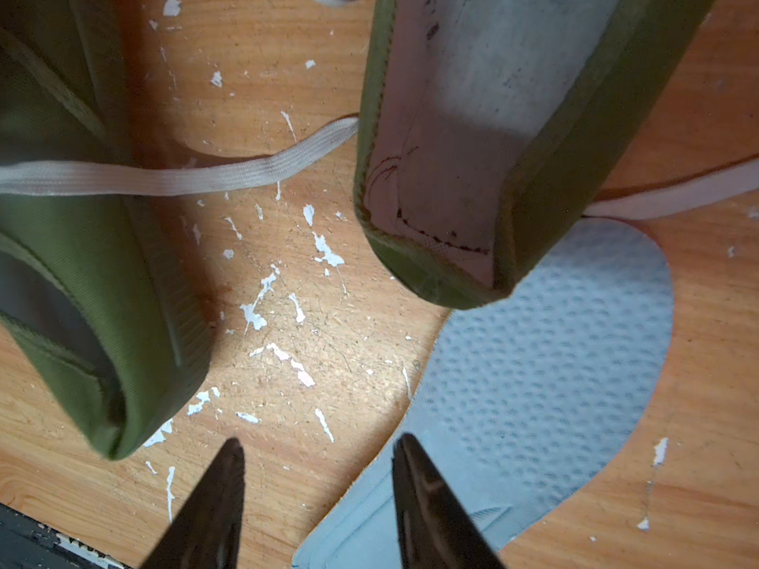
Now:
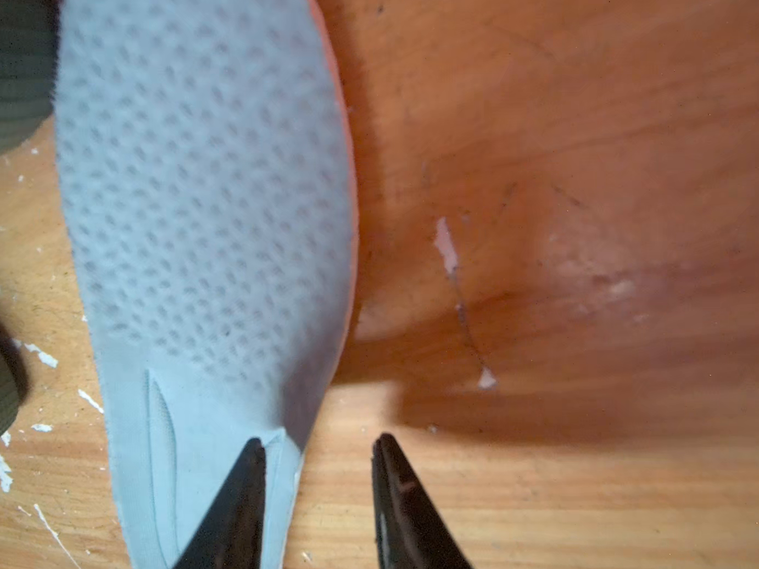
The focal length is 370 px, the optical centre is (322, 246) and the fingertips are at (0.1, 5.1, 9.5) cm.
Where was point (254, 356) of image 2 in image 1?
[514, 457]
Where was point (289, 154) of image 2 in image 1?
[613, 376]
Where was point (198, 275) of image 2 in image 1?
[503, 397]
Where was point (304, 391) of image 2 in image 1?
[535, 490]
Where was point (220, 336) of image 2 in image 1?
[494, 435]
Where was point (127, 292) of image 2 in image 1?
[448, 384]
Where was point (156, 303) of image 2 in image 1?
[462, 399]
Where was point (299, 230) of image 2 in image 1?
[594, 411]
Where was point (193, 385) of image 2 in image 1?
[452, 453]
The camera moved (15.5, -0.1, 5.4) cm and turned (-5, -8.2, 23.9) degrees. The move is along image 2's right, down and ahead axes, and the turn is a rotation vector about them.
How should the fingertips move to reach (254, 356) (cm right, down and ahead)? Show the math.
Same point in image 1: (514, 457)
Lens distortion: small
Corrected for the turn = (514, 457) rotated by (5, 8.2, -23.9) degrees = (647, 325)
Disparity in x = 647 - 254 = 393 px
Pixels from centre = 647 - 322 = 325 px
Depth = (focal length * move right - pixels from centre * move ahead) / disparity = (370 * 15.5 - 325 * 5.4) / 393 = (5735 - 1755) / 393 = 3980 / 393 = 10.1 cm
Right of the camera ≈ -1.8 cm
Down from the camera ≈ 2.8 cm
From the fingertips = (right, down, depth) - fingertips = (-1.8, 2.8, 10.1) - (0.1, 5.1, 9.5) = (-1.9, -2.3, 0.6) cm
Would the fingertips close on that exact spot? no
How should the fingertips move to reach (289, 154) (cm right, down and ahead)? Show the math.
Same point in image 1: (613, 376)
Lens distortion: small
Corrected for the turn = (613, 376) rotated by (5, 8.2, -23.9) degrees = (731, 202)
Disparity in x = 731 - 289 = 442 px
Pixels from centre = 731 - 322 = 409 px
Depth = (focal length * move right - pixels from centre * move ahead) / disparity = (370 * 15.5 - 409 * 5.4) / 442 = (5735 - 2208.6) / 442 = 3526.4 / 442 = 8.0 cm
Right of the camera ≈ -0.7 cm
Down from the camera ≈ -1.8 cm
From the fingertips = (right, down, depth) - fingertips = (-0.7, -1.8, 8.0) - (0.1, 5.1, 9.5) = (-0.8, -6.9, -1.5) cm
Would the fingertips close on that exact spot? no
